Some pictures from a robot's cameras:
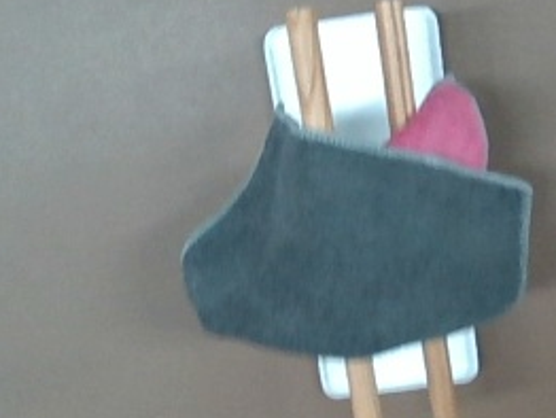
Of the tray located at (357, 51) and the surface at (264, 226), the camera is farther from the tray located at (357, 51).
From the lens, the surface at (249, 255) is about 427 mm away.
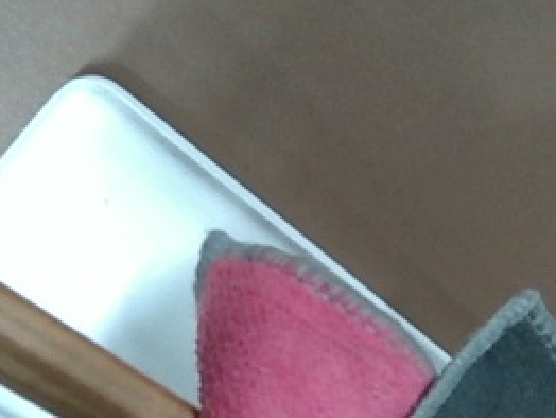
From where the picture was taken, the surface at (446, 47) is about 238 mm away.
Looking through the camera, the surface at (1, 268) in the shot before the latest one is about 570 mm away.
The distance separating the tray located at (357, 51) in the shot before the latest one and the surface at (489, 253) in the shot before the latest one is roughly 164 mm.
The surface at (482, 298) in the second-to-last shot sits 412 mm from the camera.
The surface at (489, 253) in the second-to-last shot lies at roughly 407 mm from the camera.
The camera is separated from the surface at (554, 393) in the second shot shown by 188 mm.
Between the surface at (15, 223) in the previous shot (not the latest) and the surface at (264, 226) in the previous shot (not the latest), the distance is 213 mm.
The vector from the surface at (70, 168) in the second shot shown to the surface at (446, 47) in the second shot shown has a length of 110 mm.
